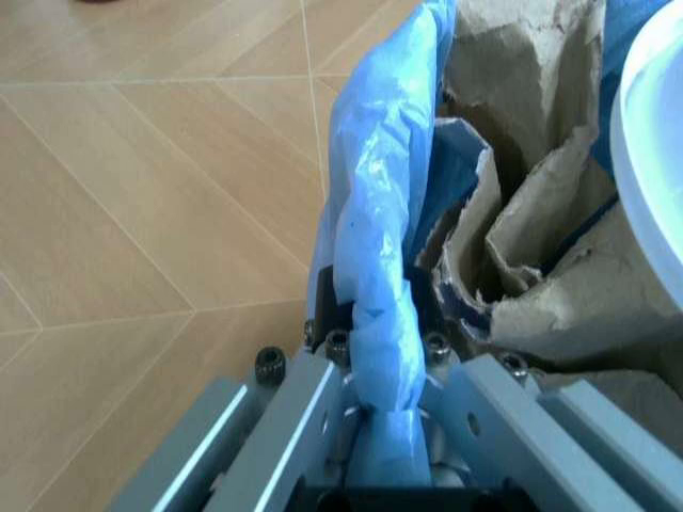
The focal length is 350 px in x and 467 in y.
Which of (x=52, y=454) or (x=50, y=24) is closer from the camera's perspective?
(x=52, y=454)

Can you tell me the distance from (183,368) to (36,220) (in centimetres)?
31.6

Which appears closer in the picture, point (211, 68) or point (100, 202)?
point (100, 202)

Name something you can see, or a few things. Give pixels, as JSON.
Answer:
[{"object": "bin", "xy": [374, 256]}]

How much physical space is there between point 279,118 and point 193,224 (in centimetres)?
23.3

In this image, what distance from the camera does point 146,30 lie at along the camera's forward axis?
74.9 cm

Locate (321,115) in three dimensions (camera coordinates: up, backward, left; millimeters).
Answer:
(210, -681, 35)

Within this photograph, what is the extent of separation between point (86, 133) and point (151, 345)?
353mm

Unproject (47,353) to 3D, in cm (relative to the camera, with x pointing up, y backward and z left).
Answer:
(-9.6, -45.2, 38.8)

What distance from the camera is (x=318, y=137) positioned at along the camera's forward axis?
65.6cm

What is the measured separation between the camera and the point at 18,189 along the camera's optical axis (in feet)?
1.812

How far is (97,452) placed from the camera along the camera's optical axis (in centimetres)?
41.0

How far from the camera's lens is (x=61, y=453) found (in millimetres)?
407

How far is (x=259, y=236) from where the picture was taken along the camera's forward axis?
21.73 inches

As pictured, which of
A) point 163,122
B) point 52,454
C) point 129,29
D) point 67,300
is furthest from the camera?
point 129,29

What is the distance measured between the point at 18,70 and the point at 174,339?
56.6 cm

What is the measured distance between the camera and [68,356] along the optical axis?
1.483 feet

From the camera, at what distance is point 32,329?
463 millimetres
